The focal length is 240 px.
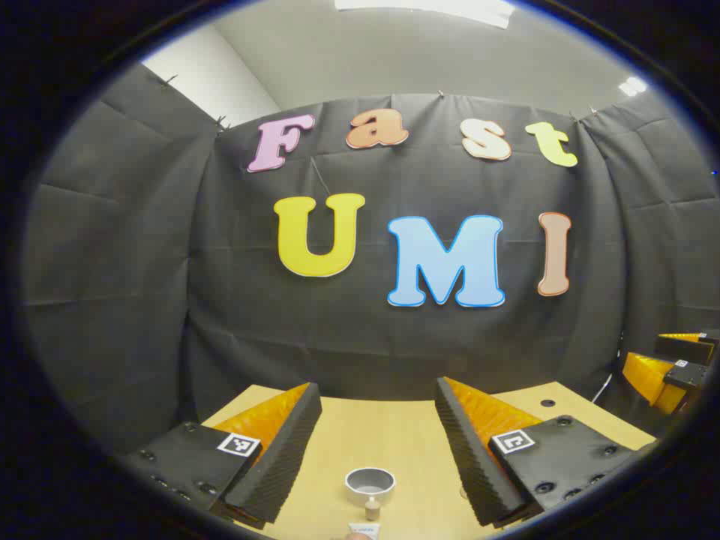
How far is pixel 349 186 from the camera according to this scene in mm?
789

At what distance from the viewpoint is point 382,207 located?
0.77 metres

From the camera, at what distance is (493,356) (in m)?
0.66

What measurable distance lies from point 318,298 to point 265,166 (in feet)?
2.15

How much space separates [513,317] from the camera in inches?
25.36

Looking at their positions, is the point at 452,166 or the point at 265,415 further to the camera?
the point at 452,166

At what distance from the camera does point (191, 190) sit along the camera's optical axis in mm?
902

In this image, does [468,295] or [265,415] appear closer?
[265,415]

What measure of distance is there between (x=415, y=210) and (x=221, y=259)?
2.617ft

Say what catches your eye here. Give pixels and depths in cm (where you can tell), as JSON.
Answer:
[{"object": "tabletop", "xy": [377, 442], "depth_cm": 47.5}, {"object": "toothpaste", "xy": [365, 529]}]

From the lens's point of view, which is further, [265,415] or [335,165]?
[335,165]

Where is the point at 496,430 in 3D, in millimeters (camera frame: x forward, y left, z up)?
(65, -54, -75)

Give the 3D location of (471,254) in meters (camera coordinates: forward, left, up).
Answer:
(0.700, -0.352, 0.057)

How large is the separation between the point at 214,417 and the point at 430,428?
65.2cm

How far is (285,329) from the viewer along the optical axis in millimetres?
832

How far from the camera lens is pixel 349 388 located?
777mm

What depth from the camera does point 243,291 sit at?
2.851ft

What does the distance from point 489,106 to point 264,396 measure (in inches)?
62.55
